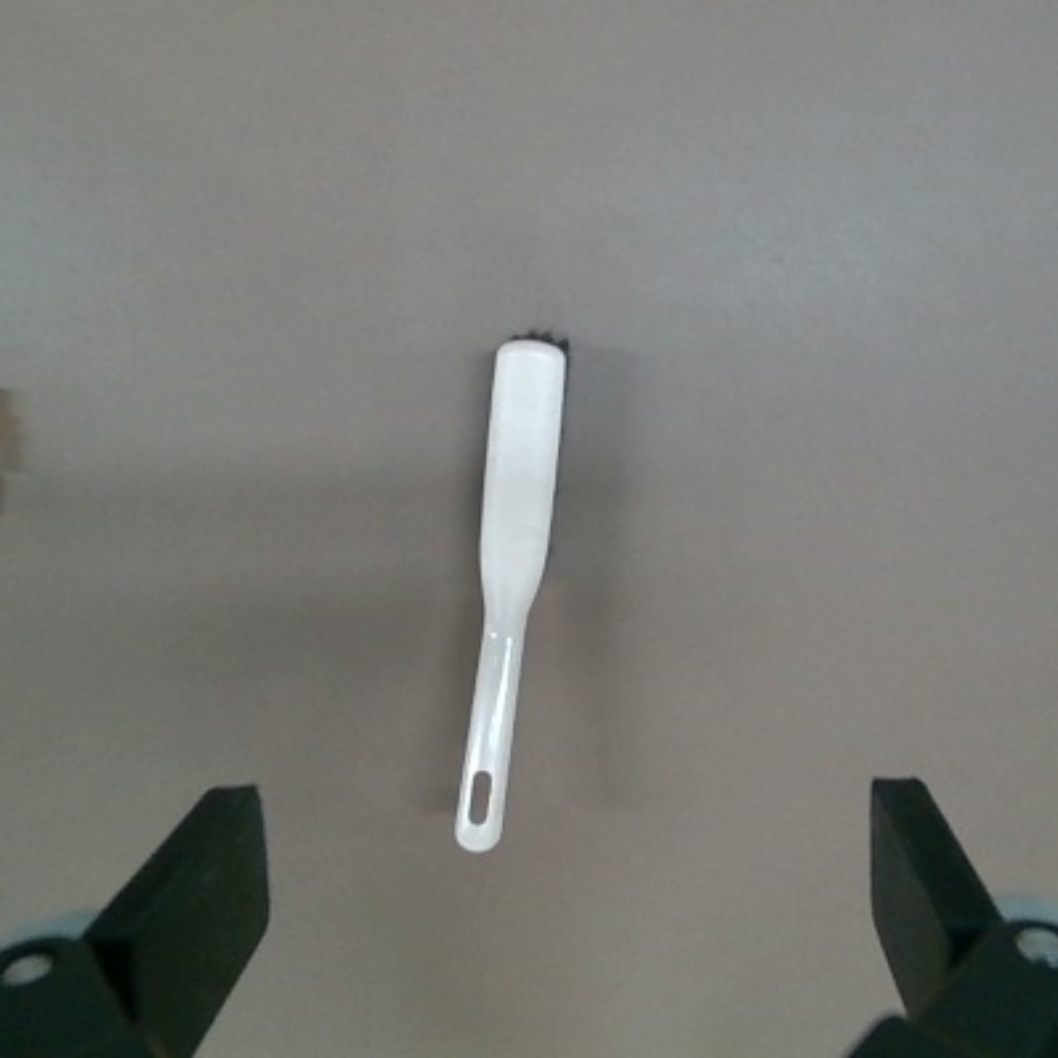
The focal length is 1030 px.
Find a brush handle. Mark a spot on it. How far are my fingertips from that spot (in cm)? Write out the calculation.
Where the fingertips would meet: at (568, 798), depth ~ 16.4 cm
Brush handle: at (479, 825), depth ~ 56.6 cm
Forward = object depth - fingertip depth = 56.6 - 16.4 = 40.2 cm
Right of the fingertips ~ -7.6 cm
Down from the fingertips ~ 16.2 cm
Total distance = sqrt(forward**2 + right**2 + down**2) = sqrt(40.2**2 + (-7.6)**2 + 16.2**2) = 44.0 cm
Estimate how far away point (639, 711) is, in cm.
62.7
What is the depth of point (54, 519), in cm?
61.8
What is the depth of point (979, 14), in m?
0.588
